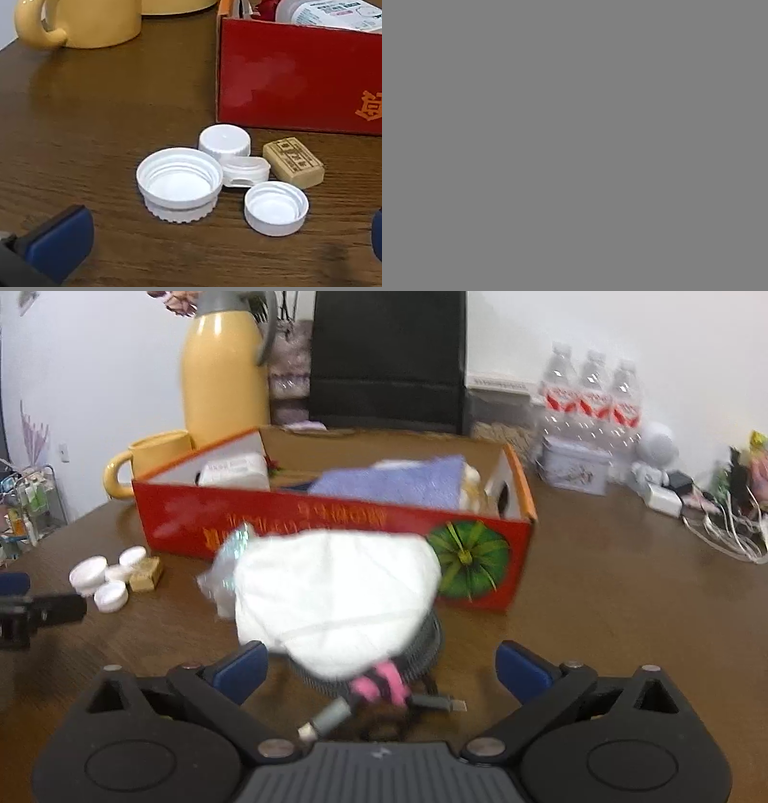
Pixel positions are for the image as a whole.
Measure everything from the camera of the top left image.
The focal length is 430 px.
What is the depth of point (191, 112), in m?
0.284
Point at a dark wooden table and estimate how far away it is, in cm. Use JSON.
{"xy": [14, 130], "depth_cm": 25.3}
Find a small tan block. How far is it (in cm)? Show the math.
Position in the image: (294, 163)
Opposite edges: (269, 142), (313, 187)
Size in the image = √((313 − 269)² + (187 − 142)²) = 63 px
Actual size ≈ 3.5 cm
Depth = focal length × actual size / size in the image = 430 × 3.5 / 63 = 23.9 cm
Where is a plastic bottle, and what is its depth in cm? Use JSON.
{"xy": [340, 12], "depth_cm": 26.9}
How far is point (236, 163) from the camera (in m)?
0.220
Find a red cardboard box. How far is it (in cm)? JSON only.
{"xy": [348, 90], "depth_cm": 24.9}
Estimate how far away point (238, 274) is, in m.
0.170
